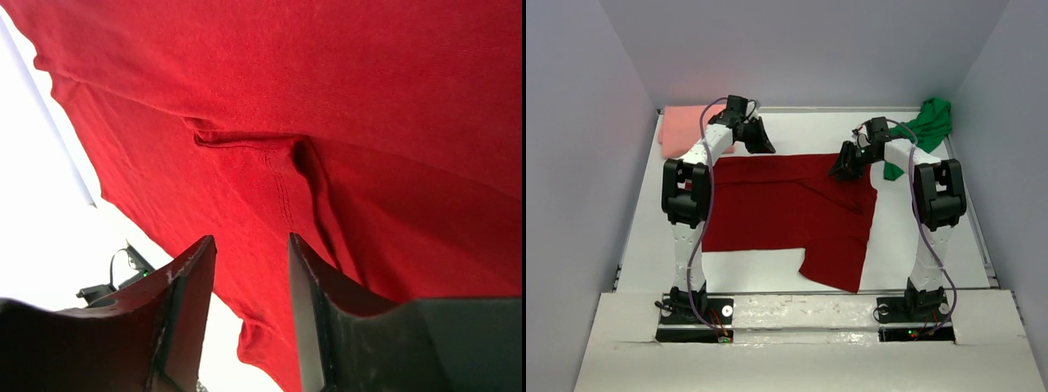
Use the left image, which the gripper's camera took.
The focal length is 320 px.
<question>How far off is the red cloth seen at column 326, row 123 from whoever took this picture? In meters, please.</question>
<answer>I'd say 0.146 m.</answer>
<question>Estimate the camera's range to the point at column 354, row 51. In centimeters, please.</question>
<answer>12.0 cm, roughly.</answer>
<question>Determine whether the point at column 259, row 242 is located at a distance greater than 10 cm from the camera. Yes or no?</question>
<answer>Yes.</answer>
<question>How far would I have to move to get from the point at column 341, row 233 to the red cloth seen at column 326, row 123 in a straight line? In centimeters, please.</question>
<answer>It's about 6.0 cm.</answer>
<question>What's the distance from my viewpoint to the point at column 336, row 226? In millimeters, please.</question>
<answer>Roughly 171 mm.</answer>
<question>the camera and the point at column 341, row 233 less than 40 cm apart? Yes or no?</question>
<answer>Yes.</answer>
